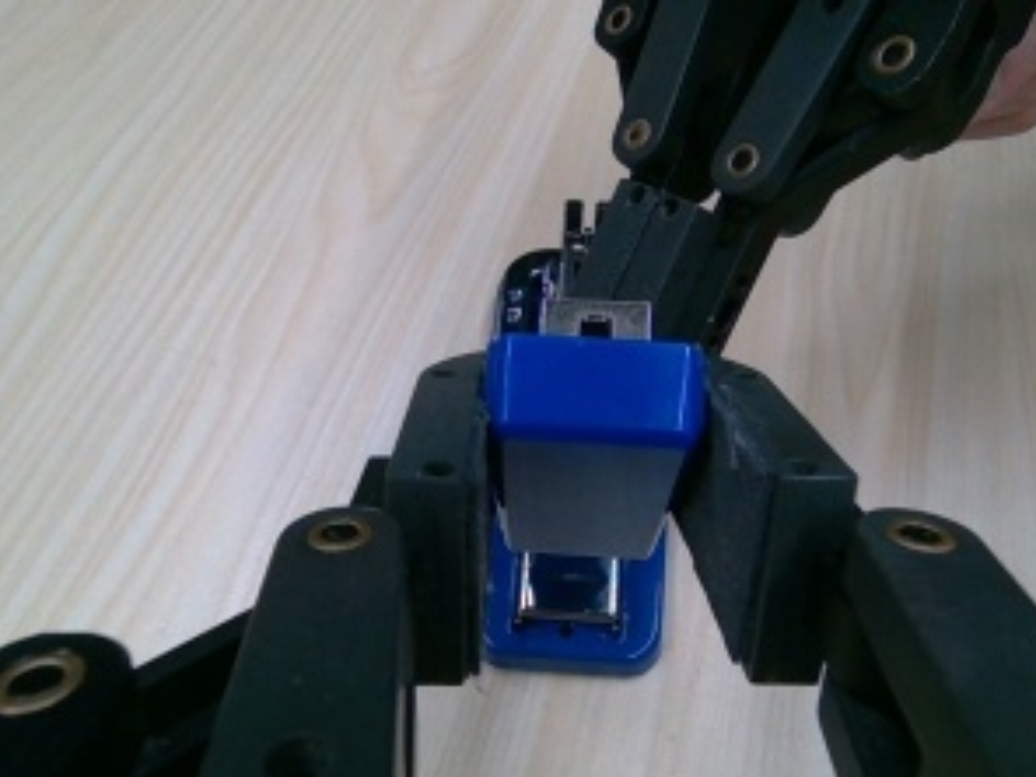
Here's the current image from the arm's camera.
> How wide must the gripper open to fit around the blue lid located at [593, 393]?
1.1 centimetres
> How much does the blue lid located at [593, 393] measure along its longest side?
2.5 centimetres
> Give me the depth of the blue lid located at [593, 393].
8.7 centimetres
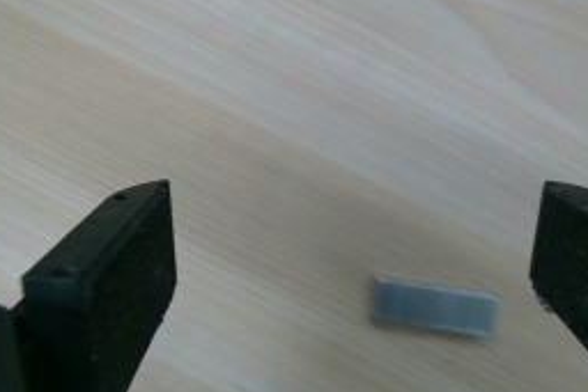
> How wide must the gripper open to fit around the staple strip located at [435, 308]?
1.3 centimetres
> How much does the staple strip located at [435, 308] measure along its longest side?
3.7 centimetres
> Give me the depth of the staple strip located at [435, 308].
14.7 centimetres
